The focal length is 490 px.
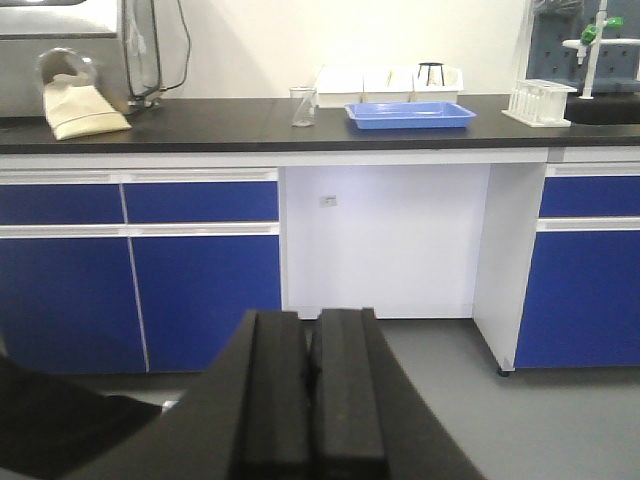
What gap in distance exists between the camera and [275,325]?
0.106 metres

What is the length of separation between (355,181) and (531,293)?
60.8 centimetres

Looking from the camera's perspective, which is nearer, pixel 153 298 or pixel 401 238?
pixel 153 298

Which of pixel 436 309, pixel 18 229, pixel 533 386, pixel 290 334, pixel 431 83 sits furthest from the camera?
pixel 436 309

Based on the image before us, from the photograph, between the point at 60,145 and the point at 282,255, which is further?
the point at 282,255

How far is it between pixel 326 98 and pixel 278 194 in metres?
0.497

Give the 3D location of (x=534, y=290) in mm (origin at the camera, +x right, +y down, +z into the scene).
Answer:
(604, 191, 1337)

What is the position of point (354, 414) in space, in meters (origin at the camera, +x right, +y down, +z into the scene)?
(0.007, 0.030, 0.077)

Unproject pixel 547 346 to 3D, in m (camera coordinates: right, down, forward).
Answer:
(0.668, 0.357, 1.400)

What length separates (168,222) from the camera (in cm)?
126.7

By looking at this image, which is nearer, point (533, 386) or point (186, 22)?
point (533, 386)

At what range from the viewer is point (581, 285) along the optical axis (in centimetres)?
133.1

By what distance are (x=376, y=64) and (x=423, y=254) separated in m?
0.712

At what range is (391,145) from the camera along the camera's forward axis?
1174mm

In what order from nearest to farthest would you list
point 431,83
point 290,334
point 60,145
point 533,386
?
point 290,334
point 60,145
point 533,386
point 431,83

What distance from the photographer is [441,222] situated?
5.387 feet

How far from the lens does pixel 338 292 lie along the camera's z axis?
1.737m

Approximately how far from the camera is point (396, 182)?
1595 mm

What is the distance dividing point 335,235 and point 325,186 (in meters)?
0.175

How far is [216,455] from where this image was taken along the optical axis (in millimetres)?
64

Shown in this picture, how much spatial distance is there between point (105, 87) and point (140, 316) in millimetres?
625

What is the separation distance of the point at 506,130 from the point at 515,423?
779mm

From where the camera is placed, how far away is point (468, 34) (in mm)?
1767
